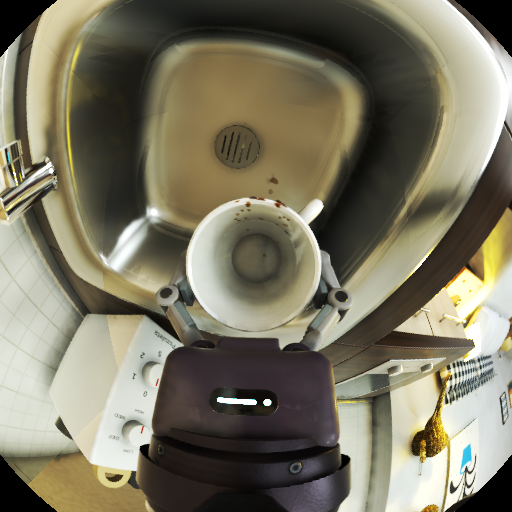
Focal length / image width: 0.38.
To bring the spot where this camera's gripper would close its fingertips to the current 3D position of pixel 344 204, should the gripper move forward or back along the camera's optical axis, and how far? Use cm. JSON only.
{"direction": "forward", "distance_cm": 9.1}

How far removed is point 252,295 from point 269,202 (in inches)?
2.87

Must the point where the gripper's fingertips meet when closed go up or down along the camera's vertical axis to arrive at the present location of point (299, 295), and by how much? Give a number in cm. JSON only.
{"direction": "down", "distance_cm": 1.9}

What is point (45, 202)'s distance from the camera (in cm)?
14.7

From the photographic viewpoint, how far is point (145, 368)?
0.690 feet

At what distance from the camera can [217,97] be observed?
192mm

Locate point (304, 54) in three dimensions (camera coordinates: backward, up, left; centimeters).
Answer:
(-13.1, 22.8, -5.5)

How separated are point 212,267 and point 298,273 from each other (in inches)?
2.21

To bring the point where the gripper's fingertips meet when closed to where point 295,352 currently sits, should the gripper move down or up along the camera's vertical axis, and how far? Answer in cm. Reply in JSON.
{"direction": "down", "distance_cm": 2.9}

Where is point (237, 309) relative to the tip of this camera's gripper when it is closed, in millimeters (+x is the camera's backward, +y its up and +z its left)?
(6, -29, 10)

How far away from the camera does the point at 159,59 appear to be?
0.137m

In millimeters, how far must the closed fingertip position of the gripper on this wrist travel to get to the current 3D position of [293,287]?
30

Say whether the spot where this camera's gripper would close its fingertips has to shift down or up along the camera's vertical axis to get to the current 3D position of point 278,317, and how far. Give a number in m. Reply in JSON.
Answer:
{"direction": "down", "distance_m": 0.030}

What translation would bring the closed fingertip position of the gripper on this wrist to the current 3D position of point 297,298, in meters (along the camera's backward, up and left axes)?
(0.017, -0.021, -0.023)

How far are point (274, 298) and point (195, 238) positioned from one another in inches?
2.63

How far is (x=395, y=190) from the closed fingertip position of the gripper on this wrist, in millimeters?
126

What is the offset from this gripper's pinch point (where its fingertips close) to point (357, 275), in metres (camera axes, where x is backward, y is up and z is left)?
(-0.041, -0.015, -0.093)

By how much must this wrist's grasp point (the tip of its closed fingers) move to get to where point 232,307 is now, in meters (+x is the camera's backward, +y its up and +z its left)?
(0.006, -0.028, 0.013)

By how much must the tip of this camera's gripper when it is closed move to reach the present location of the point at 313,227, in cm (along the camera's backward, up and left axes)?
(-16.3, 4.6, -8.7)

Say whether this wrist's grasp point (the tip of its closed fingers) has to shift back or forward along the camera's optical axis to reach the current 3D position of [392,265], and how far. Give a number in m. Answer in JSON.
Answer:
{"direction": "forward", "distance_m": 0.024}
